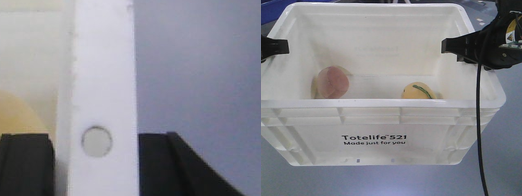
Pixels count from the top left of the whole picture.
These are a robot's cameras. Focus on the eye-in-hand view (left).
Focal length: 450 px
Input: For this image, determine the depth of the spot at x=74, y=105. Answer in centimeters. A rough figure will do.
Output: 10 centimeters.
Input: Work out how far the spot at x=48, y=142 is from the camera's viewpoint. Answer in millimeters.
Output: 109 millimeters.
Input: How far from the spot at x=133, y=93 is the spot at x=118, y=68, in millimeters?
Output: 7 millimeters.
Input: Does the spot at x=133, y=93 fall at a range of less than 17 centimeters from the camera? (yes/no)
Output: Yes.
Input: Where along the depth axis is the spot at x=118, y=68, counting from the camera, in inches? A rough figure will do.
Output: 4 inches.
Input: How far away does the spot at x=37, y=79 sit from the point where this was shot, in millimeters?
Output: 342 millimeters.
